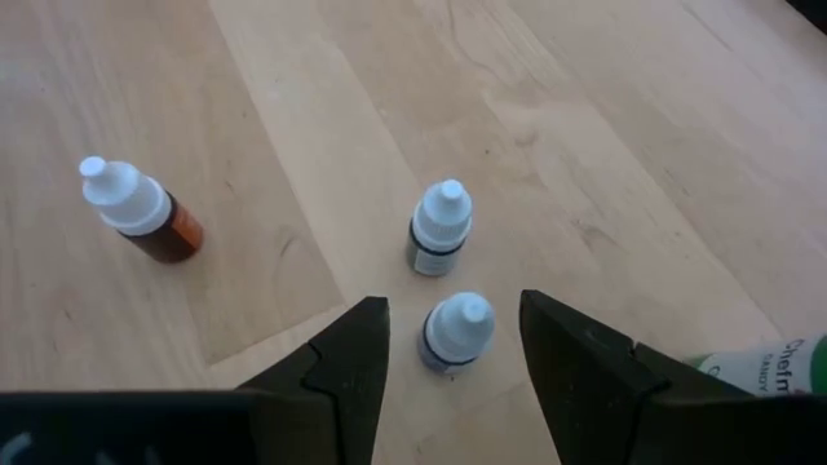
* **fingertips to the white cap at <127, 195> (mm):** 93
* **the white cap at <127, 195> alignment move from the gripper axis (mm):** 88 left, 27 up
